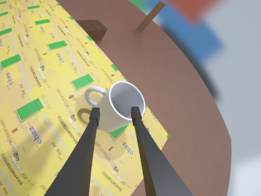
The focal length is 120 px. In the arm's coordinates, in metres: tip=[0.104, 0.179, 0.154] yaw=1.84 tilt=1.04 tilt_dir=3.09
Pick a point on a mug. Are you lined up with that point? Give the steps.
Mug: at (120, 101)
Spot straight below the gripper: (86, 132)
Offset right in the image ≈ 0.075 m
Offset up in the image ≈ 0.080 m
Image right, in the arm's axes = (cos(yaw), sin(yaw)) = (cos(1.84), sin(1.84)) = (-0.266, 0.964)
Image up, in the arm's axes = (-sin(yaw), cos(yaw)) = (-0.964, -0.266)
Move = offset right * image right + offset up * image up = 0.075 * (-0.266, 0.964) + 0.080 * (-0.964, -0.266) = (-0.097, 0.051) m
Target = tip + move = (0.104, 0.179) + (-0.097, 0.051) = (0.007, 0.230) m
Distance to move = sqrt((-0.097)^2 + 0.051^2) = 0.110 m
Lined up (within 0.02 m)? 0.110 >= 0.02, so no
